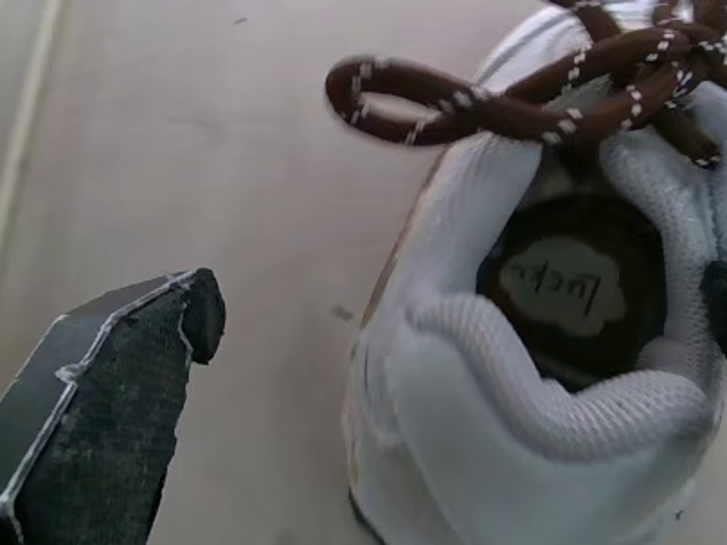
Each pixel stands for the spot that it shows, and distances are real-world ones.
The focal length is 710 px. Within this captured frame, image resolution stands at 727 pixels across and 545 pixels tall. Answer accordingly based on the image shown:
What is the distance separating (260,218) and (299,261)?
0.017 meters

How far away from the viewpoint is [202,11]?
0.215 meters

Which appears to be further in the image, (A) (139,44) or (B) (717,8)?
(A) (139,44)

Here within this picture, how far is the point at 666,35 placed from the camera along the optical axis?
0.100 metres

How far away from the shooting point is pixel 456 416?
0.309 ft

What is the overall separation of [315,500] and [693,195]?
0.085 m

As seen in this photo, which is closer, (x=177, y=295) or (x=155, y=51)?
(x=177, y=295)

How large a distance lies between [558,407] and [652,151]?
4.0cm

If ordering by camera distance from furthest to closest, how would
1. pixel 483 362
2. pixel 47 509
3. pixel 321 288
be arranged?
pixel 321 288, pixel 483 362, pixel 47 509

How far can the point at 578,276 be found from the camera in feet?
0.353

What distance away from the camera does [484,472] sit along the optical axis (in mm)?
94

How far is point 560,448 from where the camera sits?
90 millimetres

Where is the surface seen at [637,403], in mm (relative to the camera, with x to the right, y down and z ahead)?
(35, 17, 90)

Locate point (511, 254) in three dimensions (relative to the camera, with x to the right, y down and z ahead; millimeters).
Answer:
(23, -3, 110)

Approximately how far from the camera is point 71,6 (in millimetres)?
215

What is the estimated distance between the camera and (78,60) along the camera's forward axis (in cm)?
20.3

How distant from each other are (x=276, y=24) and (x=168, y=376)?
0.492ft

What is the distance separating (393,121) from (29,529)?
0.073 metres

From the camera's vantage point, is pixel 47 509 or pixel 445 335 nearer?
pixel 47 509

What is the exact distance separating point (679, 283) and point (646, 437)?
2.4 cm

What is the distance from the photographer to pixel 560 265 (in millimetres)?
108

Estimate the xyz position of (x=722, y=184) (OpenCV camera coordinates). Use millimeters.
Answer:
(53, -13, 100)

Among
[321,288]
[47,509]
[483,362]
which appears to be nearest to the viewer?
[47,509]
